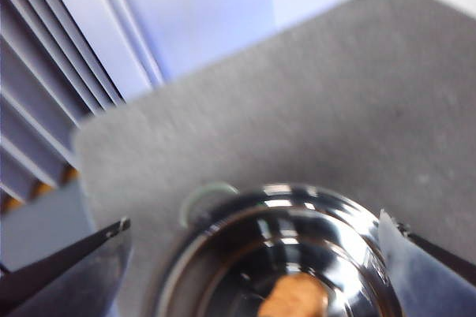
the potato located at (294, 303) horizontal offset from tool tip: Right: 3.3 centimeters
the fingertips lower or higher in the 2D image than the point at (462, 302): Higher
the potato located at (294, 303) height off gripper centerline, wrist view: Down: 17.1 centimeters
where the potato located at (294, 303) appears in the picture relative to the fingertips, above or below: Below
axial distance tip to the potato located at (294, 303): 14.4 centimeters
